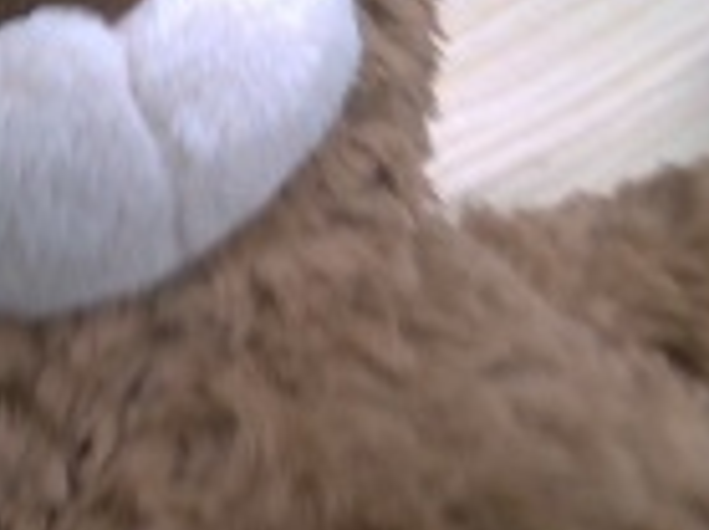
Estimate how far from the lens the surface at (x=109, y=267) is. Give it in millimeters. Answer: 146 mm
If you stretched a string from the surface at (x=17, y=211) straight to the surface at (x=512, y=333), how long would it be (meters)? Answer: 0.071 m
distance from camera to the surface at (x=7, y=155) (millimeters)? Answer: 137 mm
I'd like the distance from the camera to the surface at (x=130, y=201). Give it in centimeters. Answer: 14.3 cm
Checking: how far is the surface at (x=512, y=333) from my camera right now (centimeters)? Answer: 16.3 cm
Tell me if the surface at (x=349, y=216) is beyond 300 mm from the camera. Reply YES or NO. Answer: NO
